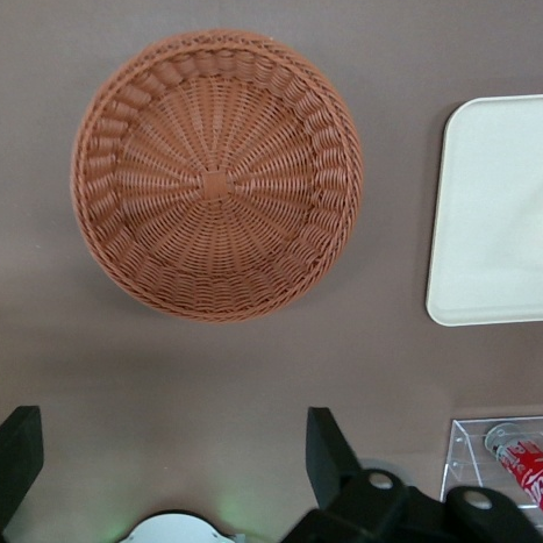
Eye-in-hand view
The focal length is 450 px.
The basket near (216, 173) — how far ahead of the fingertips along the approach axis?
About 352 millimeters.
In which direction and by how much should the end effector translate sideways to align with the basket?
Right: 20 millimeters.
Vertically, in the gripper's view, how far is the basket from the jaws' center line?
Up: 101 millimeters.
